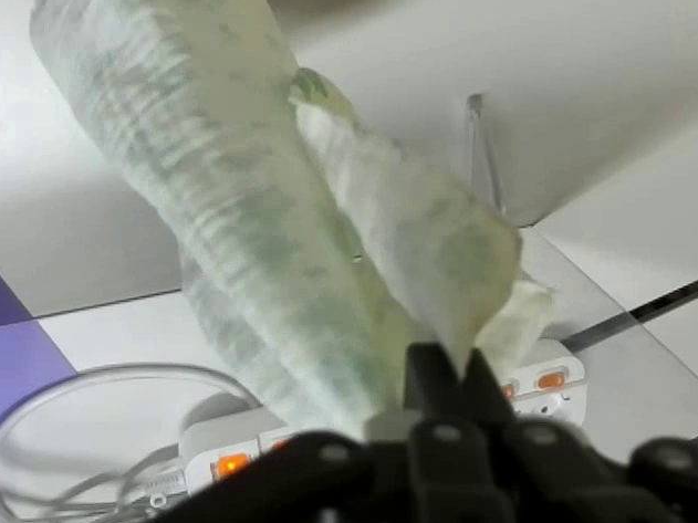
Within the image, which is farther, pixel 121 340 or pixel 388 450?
pixel 121 340

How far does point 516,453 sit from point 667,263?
596 millimetres

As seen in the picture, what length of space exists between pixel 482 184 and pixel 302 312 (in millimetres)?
409

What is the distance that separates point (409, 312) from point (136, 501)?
496 mm

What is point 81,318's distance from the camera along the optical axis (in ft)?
1.766

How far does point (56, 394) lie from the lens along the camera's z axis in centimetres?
55.6

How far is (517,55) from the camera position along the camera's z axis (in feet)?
1.814

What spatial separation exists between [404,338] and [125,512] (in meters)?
0.499

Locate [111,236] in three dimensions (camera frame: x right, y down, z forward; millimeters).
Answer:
(-154, -16, 520)

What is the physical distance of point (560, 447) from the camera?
0.126 metres

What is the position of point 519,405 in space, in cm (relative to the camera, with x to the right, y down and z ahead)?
(13.2, 11.2, 63.3)

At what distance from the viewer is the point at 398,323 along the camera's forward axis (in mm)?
177

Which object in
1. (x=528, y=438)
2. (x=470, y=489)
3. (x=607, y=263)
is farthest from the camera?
(x=607, y=263)

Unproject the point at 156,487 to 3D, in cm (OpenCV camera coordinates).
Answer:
(-14.7, 17.3, 60.5)

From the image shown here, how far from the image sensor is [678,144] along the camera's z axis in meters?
0.624

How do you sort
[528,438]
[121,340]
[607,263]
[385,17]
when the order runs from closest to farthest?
[528,438], [385,17], [121,340], [607,263]

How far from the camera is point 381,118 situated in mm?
542

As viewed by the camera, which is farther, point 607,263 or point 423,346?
point 607,263

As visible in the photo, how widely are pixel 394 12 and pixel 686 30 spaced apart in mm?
215

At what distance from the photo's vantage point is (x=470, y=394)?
145 mm

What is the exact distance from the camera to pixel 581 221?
0.628 metres

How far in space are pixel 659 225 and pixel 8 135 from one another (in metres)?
0.480

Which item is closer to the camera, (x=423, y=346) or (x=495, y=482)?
(x=495, y=482)
